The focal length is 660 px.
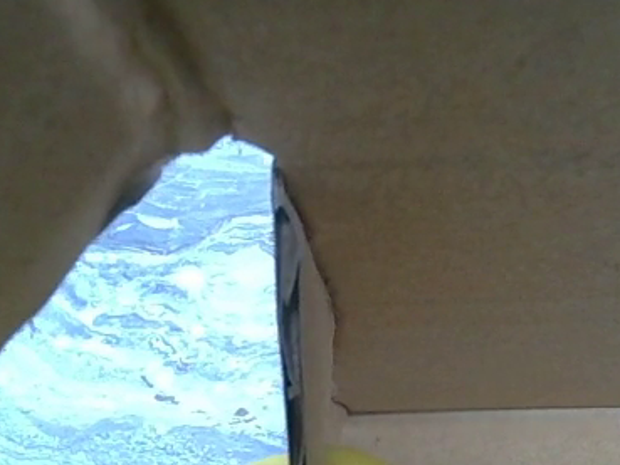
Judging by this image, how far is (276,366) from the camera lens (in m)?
0.283

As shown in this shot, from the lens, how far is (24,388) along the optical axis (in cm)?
27.8

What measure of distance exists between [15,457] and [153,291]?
113mm

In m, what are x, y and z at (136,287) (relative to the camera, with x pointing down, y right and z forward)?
(0.029, -0.090, 0.341)

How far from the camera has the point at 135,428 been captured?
0.835 ft

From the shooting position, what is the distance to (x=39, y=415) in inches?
10.35

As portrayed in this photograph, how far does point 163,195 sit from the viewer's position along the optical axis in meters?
0.438

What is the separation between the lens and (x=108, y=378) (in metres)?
0.281

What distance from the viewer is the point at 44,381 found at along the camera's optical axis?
28.0 centimetres

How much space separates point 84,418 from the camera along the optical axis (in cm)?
26.0

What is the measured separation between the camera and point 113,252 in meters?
0.375

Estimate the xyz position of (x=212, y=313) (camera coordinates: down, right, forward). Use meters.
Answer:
(0.039, -0.047, 0.319)

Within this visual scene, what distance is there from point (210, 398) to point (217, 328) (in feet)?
0.155

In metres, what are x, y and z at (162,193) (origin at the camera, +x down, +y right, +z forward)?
(-0.026, -0.099, 0.441)
